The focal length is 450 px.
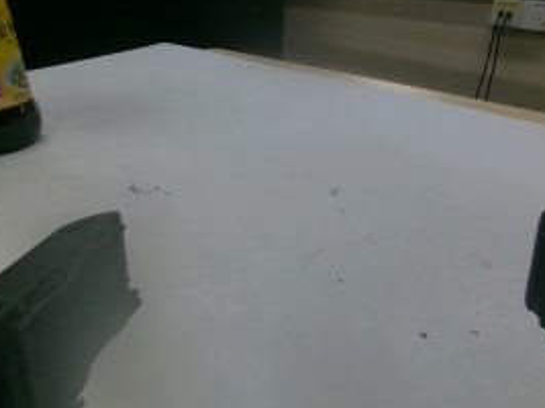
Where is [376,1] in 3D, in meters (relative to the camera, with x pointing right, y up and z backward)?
(0.351, 0.683, -1.469)

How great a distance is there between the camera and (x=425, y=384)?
165 millimetres

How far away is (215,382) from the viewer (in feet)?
0.553

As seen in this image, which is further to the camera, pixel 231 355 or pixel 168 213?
pixel 168 213

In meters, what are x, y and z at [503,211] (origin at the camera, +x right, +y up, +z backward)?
(0.142, -0.004, -0.267)

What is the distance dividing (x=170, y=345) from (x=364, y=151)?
21.9 cm

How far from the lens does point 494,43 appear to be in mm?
1321

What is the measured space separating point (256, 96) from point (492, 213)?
27.4 centimetres

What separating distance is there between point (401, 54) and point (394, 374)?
150.9 centimetres

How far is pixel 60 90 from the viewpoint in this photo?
0.496m

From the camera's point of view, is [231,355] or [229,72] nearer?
[231,355]

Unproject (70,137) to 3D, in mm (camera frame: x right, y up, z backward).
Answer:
(-170, 56, -378)

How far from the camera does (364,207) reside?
0.275m

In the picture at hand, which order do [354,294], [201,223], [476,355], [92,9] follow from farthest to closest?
[92,9], [201,223], [354,294], [476,355]

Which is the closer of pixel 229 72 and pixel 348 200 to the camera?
pixel 348 200

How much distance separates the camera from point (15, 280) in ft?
0.219

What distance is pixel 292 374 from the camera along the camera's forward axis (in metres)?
0.171

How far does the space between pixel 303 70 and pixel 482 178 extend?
1.266 ft

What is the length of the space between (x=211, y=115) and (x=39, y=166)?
6.09 inches

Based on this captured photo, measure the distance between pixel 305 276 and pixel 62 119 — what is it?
12.22 inches

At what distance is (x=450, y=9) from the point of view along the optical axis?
4.423 ft

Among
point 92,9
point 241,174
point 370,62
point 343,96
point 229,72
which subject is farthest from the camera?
point 370,62

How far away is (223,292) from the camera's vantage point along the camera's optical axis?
21.1cm
